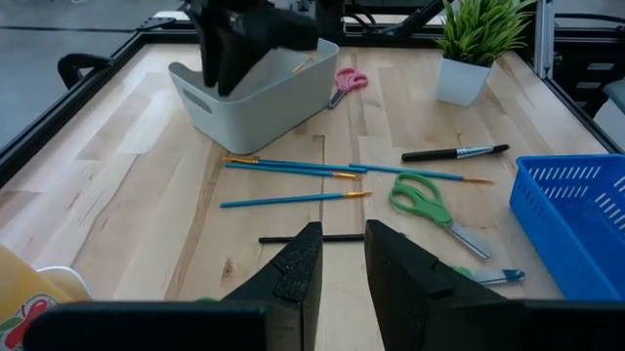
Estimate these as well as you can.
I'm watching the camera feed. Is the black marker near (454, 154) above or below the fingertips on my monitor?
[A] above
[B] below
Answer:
[A]
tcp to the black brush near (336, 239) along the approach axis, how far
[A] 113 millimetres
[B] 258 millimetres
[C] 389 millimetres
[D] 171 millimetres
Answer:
[D]
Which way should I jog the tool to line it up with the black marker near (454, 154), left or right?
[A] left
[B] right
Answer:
[B]
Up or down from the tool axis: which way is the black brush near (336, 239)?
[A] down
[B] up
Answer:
[A]
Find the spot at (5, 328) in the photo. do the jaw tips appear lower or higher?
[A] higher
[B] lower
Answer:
[A]
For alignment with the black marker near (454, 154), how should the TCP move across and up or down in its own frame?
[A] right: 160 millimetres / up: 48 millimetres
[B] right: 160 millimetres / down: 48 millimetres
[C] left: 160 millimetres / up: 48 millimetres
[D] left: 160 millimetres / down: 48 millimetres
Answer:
[B]
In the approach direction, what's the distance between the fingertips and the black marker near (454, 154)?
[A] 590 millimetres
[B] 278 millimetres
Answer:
[B]
